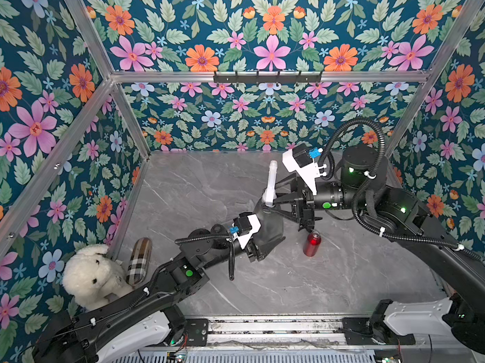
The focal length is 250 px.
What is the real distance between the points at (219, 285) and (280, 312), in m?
0.22
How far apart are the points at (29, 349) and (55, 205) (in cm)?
36.4
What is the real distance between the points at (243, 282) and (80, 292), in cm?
46.4
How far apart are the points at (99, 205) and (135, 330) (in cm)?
52.8
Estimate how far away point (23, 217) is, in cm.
58.1
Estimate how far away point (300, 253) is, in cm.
91.7
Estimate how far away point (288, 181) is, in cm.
51.6
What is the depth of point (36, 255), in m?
0.66
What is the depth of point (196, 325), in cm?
76.3
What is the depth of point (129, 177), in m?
1.13
